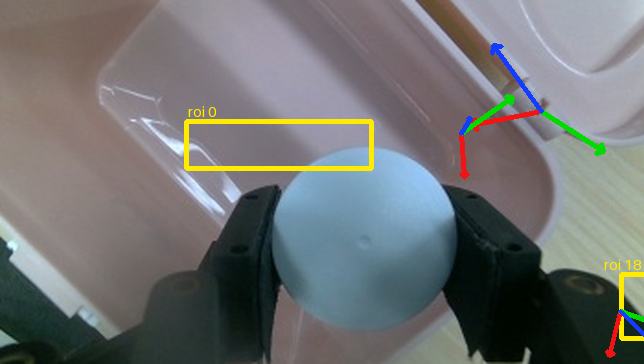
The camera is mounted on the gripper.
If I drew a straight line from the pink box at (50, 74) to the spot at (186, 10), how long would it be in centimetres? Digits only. 8.5
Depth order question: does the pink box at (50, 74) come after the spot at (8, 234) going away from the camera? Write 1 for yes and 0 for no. 1
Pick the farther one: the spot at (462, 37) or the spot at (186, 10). spot at (186, 10)
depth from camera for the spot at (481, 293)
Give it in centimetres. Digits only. 7.6
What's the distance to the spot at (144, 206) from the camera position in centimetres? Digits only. 22.0
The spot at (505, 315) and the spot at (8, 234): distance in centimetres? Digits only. 16.3
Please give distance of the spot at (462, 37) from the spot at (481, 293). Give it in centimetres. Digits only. 8.9
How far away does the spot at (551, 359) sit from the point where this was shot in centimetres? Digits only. 6.7
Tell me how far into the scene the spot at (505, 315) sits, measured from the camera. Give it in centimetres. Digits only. 7.3
